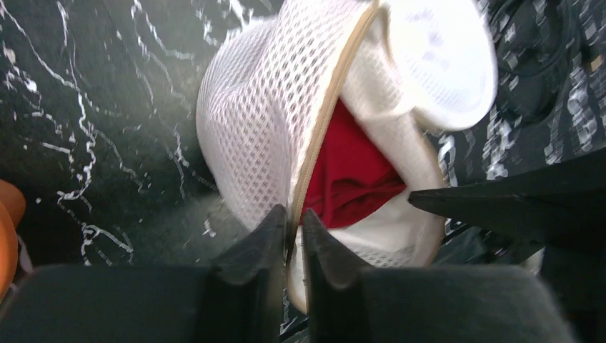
<question>Operator check: the laundry bag at (390,60) left or right of TCP?</question>
<answer>right</answer>
<question>Could you estimate how far the laundry bag at (390,60) is from the camera? No need to be exact. Don't use digits.</question>
<answer>twenty centimetres</answer>
